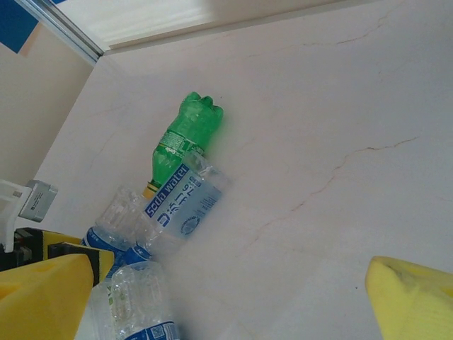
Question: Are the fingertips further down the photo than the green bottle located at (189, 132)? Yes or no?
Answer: yes

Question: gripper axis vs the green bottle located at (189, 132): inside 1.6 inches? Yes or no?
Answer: no

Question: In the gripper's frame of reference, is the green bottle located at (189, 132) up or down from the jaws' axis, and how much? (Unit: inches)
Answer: down by 2

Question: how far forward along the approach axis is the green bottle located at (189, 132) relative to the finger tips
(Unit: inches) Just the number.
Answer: 11

